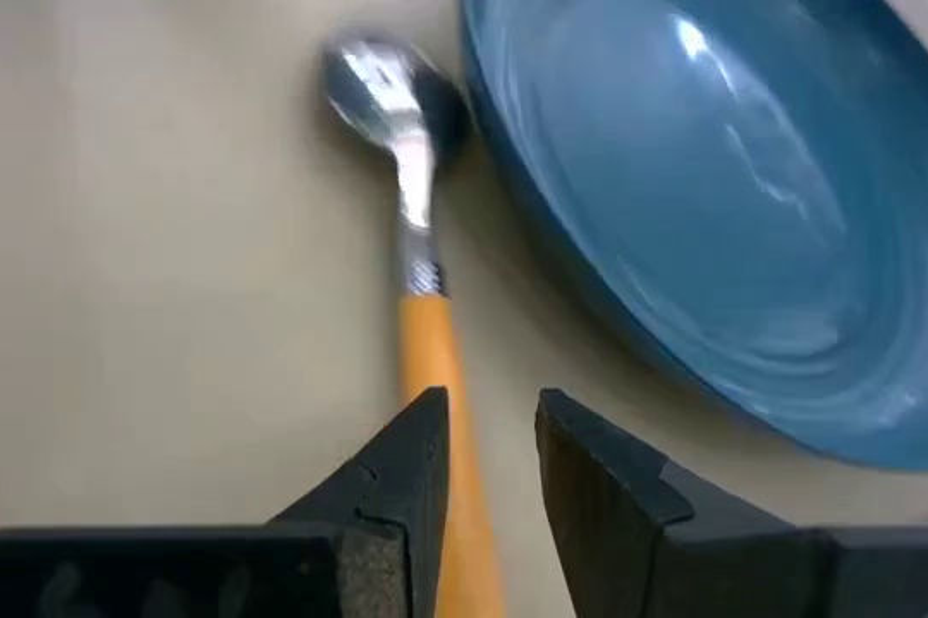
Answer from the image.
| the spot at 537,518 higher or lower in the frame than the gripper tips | Lower. |
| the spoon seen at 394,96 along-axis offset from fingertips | 7 cm. |
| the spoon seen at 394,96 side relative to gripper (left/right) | Left. |
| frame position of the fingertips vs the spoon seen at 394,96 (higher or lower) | Lower. |
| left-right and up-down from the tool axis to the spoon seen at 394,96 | 2 cm left and 6 cm up. |
